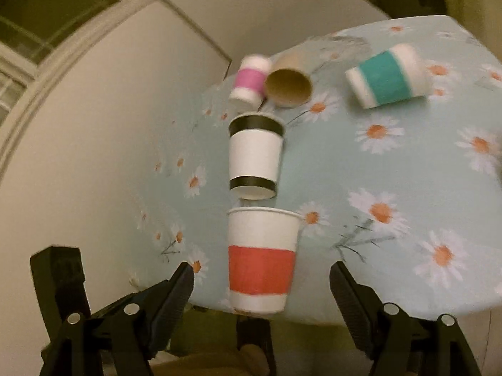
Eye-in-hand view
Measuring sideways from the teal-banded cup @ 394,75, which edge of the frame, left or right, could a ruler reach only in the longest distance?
Left.
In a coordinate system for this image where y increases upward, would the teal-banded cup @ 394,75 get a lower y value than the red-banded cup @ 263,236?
No.
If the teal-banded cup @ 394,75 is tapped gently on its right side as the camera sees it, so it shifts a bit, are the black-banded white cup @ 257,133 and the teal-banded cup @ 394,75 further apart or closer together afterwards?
Closer together.
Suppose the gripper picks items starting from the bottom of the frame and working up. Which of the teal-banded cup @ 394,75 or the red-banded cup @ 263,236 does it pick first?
The red-banded cup.
